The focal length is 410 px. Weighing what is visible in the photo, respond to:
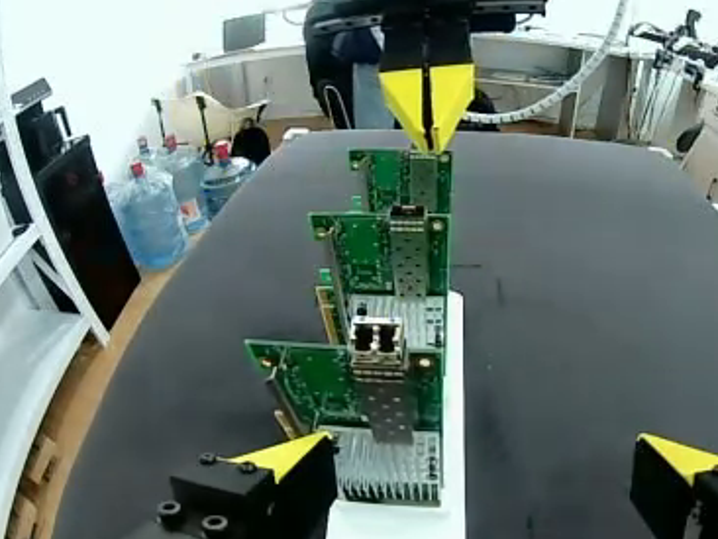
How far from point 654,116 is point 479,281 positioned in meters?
2.345

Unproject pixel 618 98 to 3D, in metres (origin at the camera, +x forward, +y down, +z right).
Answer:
(2.185, -1.194, 1.643)

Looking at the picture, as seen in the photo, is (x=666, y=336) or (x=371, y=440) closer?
(x=371, y=440)

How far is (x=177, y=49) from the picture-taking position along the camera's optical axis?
2319mm

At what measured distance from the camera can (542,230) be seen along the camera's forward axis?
1.368 feet

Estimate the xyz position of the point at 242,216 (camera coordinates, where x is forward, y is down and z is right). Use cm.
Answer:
(51.0, -6.6, -15.1)

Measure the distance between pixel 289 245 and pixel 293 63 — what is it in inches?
117.22

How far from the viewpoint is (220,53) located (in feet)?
7.857

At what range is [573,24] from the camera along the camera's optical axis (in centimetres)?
219.5

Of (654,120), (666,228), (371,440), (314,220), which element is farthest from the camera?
(654,120)

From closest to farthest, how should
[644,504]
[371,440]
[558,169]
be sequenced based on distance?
[644,504]
[371,440]
[558,169]

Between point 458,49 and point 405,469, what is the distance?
19.3 cm

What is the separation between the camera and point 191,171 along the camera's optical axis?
6.017 ft

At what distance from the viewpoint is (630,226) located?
405 mm

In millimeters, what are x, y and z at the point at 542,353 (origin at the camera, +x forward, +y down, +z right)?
(289, 65, 138)

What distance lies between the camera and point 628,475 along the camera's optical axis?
19.7cm

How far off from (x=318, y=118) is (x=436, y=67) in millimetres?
3153

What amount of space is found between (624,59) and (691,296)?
8.556ft

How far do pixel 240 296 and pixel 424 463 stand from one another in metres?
0.285

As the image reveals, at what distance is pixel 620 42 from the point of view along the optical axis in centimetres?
200.7

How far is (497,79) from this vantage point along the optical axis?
2352 mm

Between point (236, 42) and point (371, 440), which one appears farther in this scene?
point (236, 42)

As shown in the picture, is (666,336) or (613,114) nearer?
(666,336)
